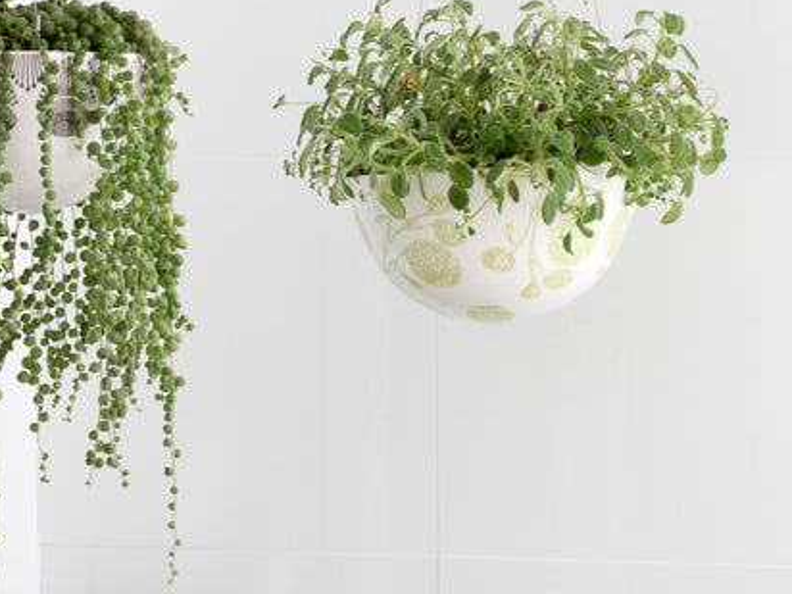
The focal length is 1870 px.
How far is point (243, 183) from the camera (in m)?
1.799
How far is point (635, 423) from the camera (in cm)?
173.2
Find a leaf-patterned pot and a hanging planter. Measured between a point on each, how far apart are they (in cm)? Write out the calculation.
Leaf-patterned pot: at (495, 248), depth: about 143.7 cm
Hanging planter: at (504, 148), depth: about 143.1 cm
Offset in the image plane: about 7.7 cm
Depth offset = 143.7 - 143.1 = 0.6 cm
Total distance = sqrt(offset in the image plane^2 + depth offset^2) = sqrt(7.7^2 + 0.6^2) = 7.7 cm
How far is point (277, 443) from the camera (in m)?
1.797
